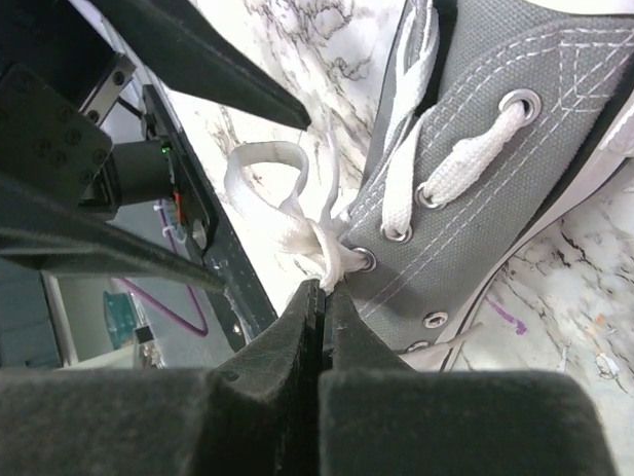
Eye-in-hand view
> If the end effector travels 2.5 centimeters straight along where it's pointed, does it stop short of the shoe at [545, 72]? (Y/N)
N.
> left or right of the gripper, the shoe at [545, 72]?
Right.
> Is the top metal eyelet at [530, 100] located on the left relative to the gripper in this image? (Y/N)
N.
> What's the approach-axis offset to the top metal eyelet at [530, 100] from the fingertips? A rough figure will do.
1 centimeter.
